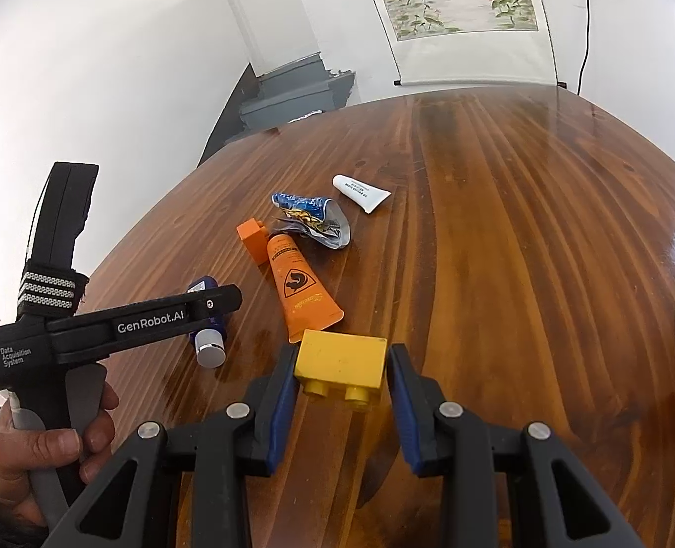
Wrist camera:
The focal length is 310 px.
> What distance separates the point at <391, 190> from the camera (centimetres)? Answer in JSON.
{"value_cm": 30.0}
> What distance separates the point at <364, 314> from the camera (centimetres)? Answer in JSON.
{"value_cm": 19.3}
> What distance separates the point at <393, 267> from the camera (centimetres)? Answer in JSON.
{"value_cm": 21.5}
